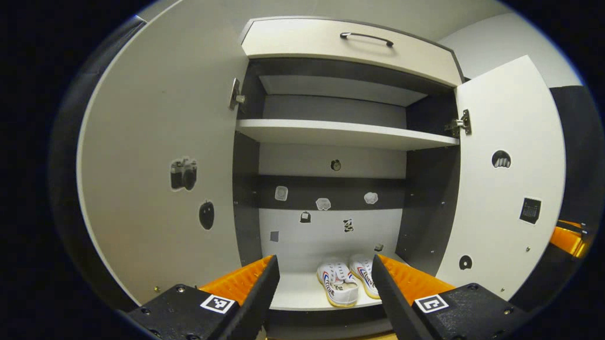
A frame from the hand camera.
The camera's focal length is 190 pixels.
Q1. Which is nearer to us in this shot, the spot at (402, 113) or the spot at (372, 93)?
A1. The spot at (372, 93).

Q2. Range to the spot at (296, 85)? Answer in cm.
A2. 46.8 cm.

Q3. What's the depth to the spot at (338, 272)? Answer in cm.
A3. 41.6 cm.

Q4. the depth at the spot at (440, 168)? Answer in cm.
A4. 39.0 cm.

